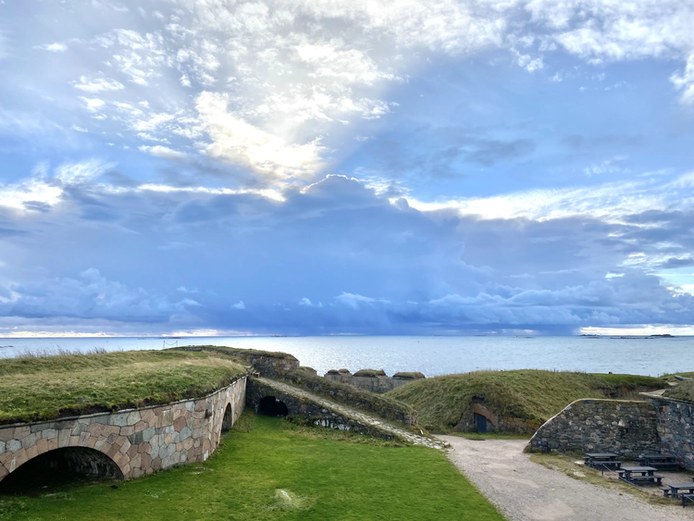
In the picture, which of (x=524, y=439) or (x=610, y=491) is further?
(x=524, y=439)

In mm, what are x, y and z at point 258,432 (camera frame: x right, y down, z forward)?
(-4728, 9209, 22844)

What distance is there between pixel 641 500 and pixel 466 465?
653cm

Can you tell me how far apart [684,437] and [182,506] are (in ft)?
70.3

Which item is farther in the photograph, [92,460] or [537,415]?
[537,415]

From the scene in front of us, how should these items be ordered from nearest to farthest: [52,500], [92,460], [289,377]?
[52,500] < [92,460] < [289,377]

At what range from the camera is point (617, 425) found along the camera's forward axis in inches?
854

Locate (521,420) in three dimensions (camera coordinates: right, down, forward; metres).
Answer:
(11.15, 10.24, 27.30)

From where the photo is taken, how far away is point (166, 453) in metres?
15.6

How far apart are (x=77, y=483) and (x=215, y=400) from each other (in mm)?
5796

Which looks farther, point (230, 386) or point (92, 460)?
point (230, 386)

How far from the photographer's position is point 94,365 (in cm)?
2134

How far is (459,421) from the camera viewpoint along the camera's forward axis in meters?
28.5

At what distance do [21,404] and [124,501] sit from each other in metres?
4.22

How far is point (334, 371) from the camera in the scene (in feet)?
166

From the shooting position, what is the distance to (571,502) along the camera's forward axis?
48.7 ft

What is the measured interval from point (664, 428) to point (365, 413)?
15.2 metres

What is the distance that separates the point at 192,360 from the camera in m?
26.2

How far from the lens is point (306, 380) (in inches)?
1185

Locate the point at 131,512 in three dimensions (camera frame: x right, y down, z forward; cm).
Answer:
(-606, 709, 1202)

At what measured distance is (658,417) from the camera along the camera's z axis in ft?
69.4

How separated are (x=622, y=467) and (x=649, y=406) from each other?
531 centimetres

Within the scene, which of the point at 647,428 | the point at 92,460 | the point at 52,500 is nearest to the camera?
the point at 52,500
